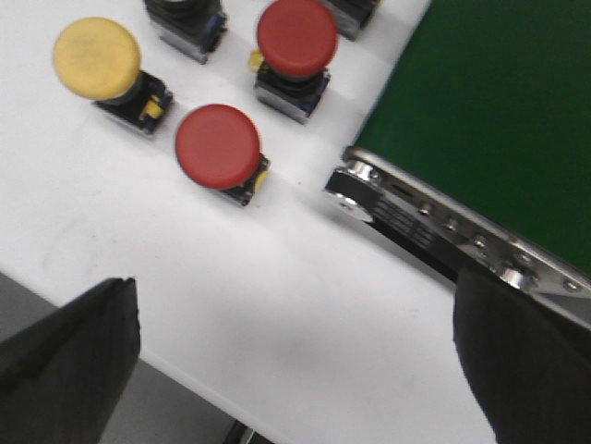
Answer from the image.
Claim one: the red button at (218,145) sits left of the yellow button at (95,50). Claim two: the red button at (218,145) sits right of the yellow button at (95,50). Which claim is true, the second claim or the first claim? The second claim.
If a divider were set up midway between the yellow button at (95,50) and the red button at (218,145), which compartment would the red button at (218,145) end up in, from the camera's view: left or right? Right.
